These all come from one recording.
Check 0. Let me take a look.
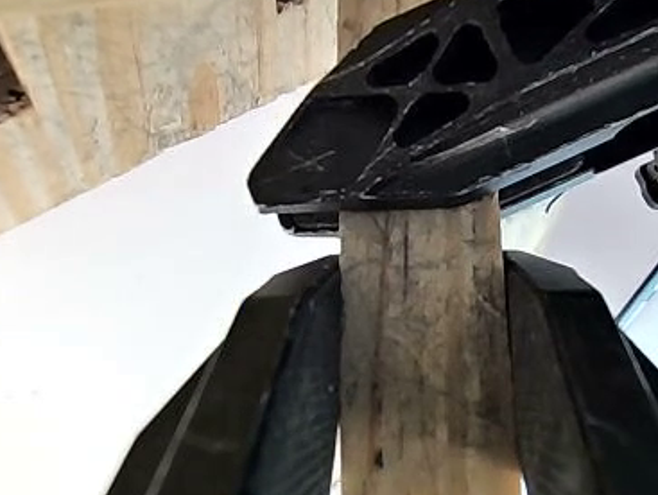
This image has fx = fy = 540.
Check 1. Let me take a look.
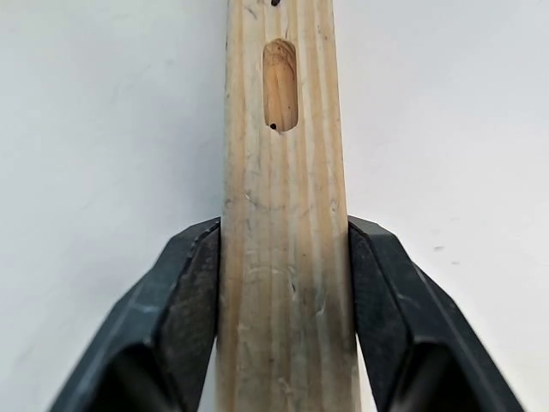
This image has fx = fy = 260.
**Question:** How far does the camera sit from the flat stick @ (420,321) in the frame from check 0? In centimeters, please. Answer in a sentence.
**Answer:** The flat stick @ (420,321) in the frame from check 0 is at a depth of 8.8 centimetres.

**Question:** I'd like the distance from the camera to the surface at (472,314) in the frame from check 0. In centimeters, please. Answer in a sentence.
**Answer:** The surface at (472,314) in the frame from check 0 is at a depth of 8.7 centimetres.

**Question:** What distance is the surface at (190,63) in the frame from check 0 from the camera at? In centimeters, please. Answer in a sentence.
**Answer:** Measured from the camera, the surface at (190,63) in the frame from check 0 is 17.5 centimetres away.

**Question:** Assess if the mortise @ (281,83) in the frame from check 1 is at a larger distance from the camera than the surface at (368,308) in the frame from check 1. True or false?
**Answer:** true

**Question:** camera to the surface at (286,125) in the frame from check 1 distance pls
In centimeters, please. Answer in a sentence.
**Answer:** The camera sees the surface at (286,125) in the frame from check 1 at a depth of 9.1 centimetres.

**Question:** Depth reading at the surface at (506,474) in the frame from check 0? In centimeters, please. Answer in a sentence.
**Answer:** The camera sees the surface at (506,474) in the frame from check 0 at a depth of 8.7 centimetres.

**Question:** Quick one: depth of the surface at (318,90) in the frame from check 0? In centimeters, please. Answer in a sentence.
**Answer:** Measured from the camera, the surface at (318,90) in the frame from check 0 is 9.4 centimetres away.

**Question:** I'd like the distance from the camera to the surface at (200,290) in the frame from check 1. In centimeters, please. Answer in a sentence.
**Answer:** Seen from the camera, the surface at (200,290) in the frame from check 1 lies at a depth of 6.8 centimetres.

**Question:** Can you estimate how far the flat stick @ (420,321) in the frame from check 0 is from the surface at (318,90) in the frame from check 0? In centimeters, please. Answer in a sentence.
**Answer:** From the surface at (318,90) in the frame from check 0 to the flat stick @ (420,321) in the frame from check 0 it is 4.3 centimetres.

